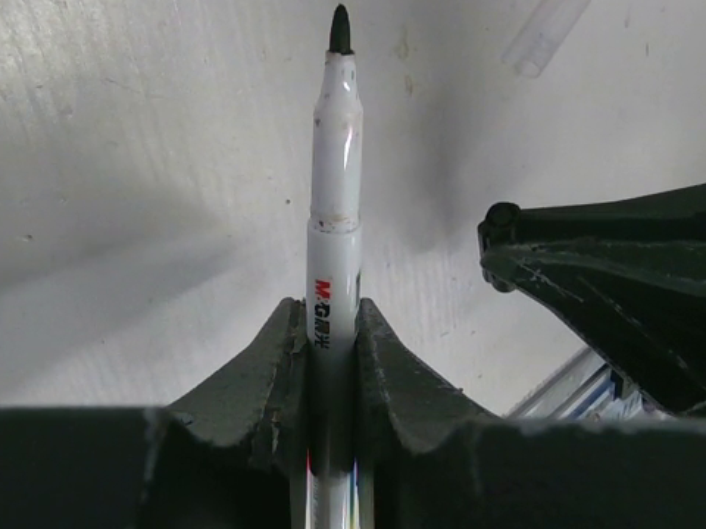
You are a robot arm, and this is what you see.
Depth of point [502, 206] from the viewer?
203 mm.

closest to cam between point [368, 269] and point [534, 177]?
Point [368, 269].

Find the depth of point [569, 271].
184 mm.

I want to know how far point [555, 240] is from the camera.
191 mm.

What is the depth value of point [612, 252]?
171 mm.

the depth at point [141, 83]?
132 mm.

